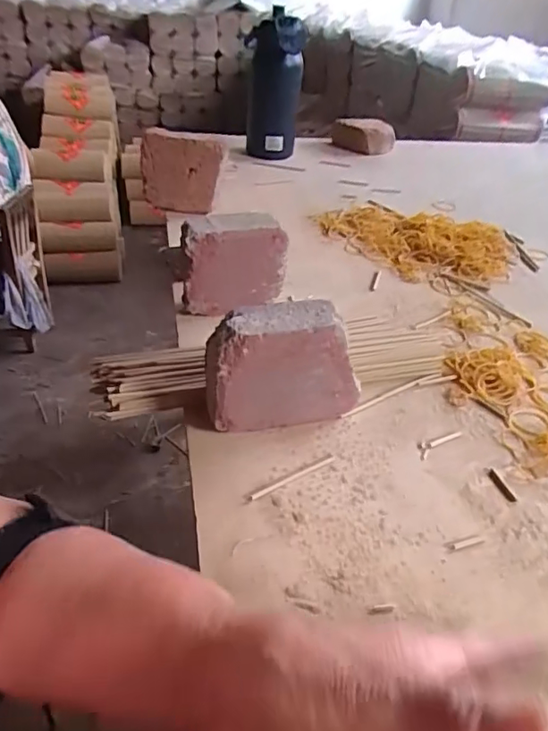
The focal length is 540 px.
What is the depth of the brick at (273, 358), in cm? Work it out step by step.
Opposite edges: (205, 384), (359, 384)
Actual size: about 12.4 cm
Size in the image = 359 - 205 = 154 px
Distance = focal length * actual size / size in the image = 540 * 12.4 / 154 = 43.5 cm
